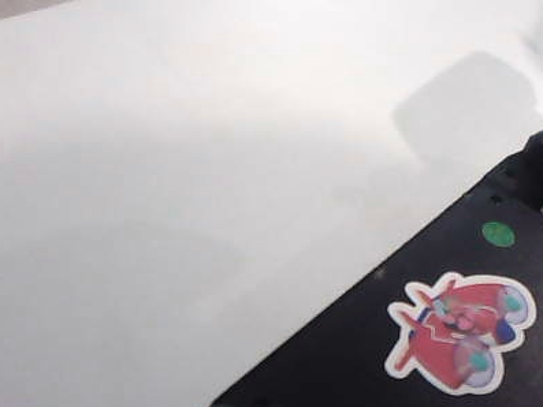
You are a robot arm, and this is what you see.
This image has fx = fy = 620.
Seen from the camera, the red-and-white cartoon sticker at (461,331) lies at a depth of 16.0 centimetres.
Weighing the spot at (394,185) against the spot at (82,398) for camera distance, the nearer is the spot at (82,398).
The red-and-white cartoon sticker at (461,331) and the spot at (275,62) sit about 14.0 centimetres from each other.
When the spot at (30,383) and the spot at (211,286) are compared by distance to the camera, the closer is the spot at (30,383).
